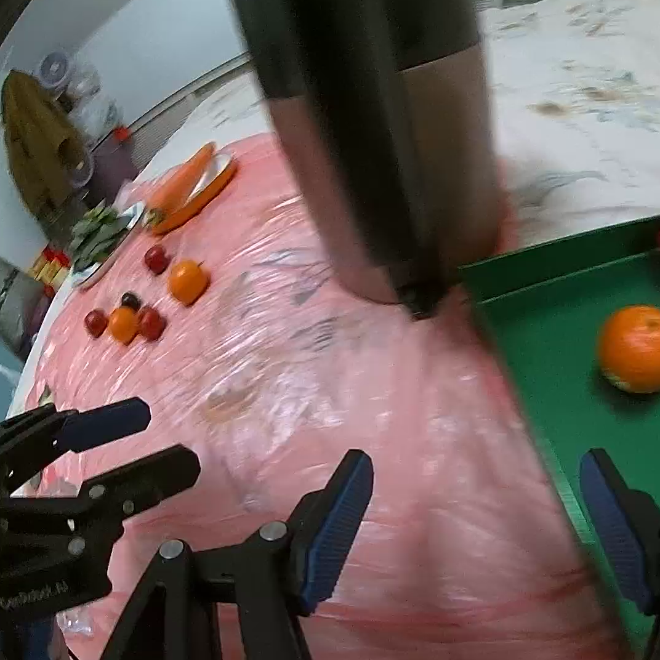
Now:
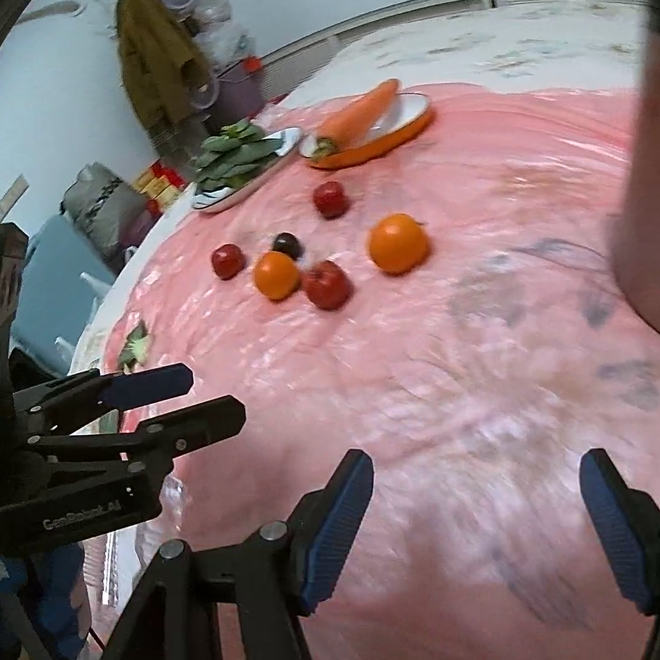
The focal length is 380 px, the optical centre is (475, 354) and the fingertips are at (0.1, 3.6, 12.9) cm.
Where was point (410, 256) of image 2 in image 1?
[195, 288]
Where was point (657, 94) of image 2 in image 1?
[280, 129]
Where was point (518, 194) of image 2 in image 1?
[269, 222]
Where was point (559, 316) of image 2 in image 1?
[275, 303]
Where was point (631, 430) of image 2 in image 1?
[305, 367]
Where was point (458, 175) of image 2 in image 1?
[236, 218]
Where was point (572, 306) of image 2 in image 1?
[286, 294]
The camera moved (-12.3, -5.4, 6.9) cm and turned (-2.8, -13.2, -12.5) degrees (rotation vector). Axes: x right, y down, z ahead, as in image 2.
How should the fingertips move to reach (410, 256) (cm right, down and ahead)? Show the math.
Same point in image 1: (195, 288)
Lens distortion: too large to triangulate
Depth by eye ≈ 24.1 cm
Right of the camera ≈ -4.3 cm
Down from the camera ≈ -6.5 cm
Offset = (right, down, depth) - fingertips = (-4.3, -6.5, 24.1) - (0.1, 3.6, 12.9) = (-4.4, -10.1, 11.2) cm
Would the fingertips close on that exact spot? no
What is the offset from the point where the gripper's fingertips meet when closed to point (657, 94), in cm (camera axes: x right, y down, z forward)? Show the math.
Same point in image 1: (280, 129)
Lens distortion: too large to triangulate
Depth by eye ≈ 12.1 cm
Right of the camera ≈ 7.8 cm
Down from the camera ≈ -11.2 cm
Offset = (right, down, depth) - fingertips = (7.8, -11.2, 12.1) - (0.1, 3.6, 12.9) = (7.7, -14.8, -0.8) cm
Would the fingertips close on that exact spot? no
